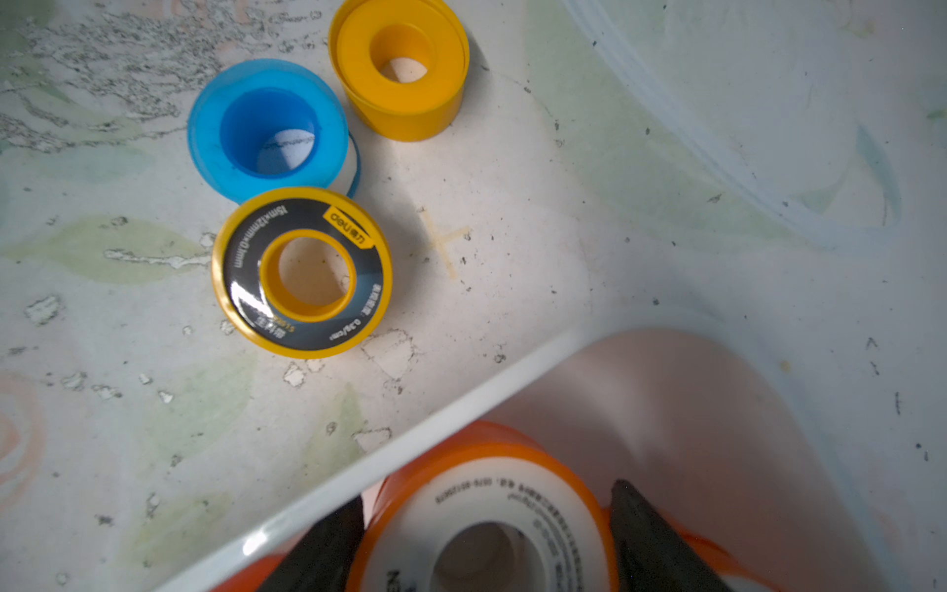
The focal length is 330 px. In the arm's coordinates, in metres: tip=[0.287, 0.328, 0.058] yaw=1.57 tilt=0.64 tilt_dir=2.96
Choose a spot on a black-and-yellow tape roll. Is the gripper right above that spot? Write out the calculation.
Black-and-yellow tape roll: pixel (291, 327)
Where the gripper would land: (479, 497)
Gap right in the picture ≈ -0.063 m
Gap up in the picture ≈ 0.046 m
Picture right, in the arm's axes = (cos(yaw), sin(yaw)) = (cos(1.57), sin(1.57)) = (0.001, 1.000)
Picture up, in the arm's axes = (-sin(yaw), cos(yaw)) = (-1.000, 0.001)
Move = gap right × picture right + gap up × picture up = -0.063 × (0.001, 1.000) + 0.046 × (-1.000, 0.001) = (-0.046, -0.063) m
Target = tip + move = (0.287, 0.328) + (-0.046, -0.063) = (0.241, 0.265) m
Distance to move = √((-0.046)² + (-0.063)²) = 0.078 m
Lined up (within 0.02 m)? 0.078 ≥ 0.02, so no
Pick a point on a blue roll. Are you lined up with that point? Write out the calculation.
Blue roll: pixel (264, 97)
Where the gripper would land: (479, 497)
Gap right in the picture ≈ -0.082 m
Gap up in the picture ≈ 0.129 m
Picture right, in the arm's axes = (cos(yaw), sin(yaw)) = (cos(1.57), sin(1.57)) = (0.001, 1.000)
Picture up, in the arm's axes = (-sin(yaw), cos(yaw)) = (-1.000, 0.001)
Move = gap right × picture right + gap up × picture up = -0.082 × (0.001, 1.000) + 0.129 × (-1.000, 0.001) = (-0.129, -0.082) m
Target = tip + move = (0.287, 0.328) + (-0.129, -0.082) = (0.158, 0.246) m
Distance to move = √((-0.129)² + (-0.082)²) = 0.153 m
Lined up (within 0.02 m)? 0.153 ≥ 0.02, so no
